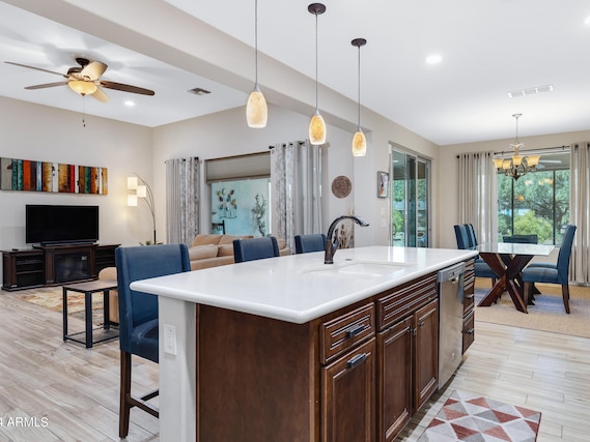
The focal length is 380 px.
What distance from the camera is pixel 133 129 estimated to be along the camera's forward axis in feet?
26.6

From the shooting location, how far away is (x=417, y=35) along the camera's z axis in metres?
3.12

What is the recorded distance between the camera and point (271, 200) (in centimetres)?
655

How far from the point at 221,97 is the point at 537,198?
5.97m

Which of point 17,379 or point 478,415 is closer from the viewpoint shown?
point 478,415

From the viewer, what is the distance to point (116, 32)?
2492 mm

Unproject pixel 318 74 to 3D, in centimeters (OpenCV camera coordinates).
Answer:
(25, -155, 396)

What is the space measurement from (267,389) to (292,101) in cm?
318

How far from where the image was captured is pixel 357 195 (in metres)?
5.29

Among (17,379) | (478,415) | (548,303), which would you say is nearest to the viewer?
(478,415)

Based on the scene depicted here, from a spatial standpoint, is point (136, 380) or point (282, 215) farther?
point (282, 215)

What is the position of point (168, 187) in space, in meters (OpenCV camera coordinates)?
(-2.63, -0.69, 7.96)

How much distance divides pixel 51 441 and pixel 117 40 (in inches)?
97.8

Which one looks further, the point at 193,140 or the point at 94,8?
the point at 193,140

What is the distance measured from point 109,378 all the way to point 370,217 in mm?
3549

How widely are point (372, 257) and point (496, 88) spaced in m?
2.94

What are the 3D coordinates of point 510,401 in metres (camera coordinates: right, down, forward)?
(1.41, 1.18, 2.41)

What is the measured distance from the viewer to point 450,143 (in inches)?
296

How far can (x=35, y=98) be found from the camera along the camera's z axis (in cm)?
644

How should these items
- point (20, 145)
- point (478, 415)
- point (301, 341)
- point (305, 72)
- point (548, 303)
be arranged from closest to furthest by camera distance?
point (301, 341) < point (478, 415) < point (305, 72) < point (548, 303) < point (20, 145)

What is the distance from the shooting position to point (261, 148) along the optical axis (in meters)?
6.61

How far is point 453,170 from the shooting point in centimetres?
758

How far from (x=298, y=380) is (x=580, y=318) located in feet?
14.6
